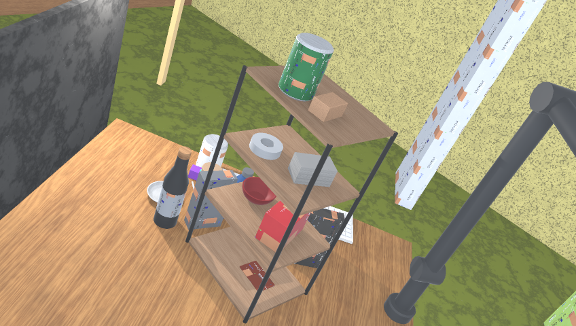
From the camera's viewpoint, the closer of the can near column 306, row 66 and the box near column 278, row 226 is the can.
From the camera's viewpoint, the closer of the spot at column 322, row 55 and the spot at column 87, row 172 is the spot at column 322, row 55.
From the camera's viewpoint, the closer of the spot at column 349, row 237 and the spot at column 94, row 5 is the spot at column 94, row 5.
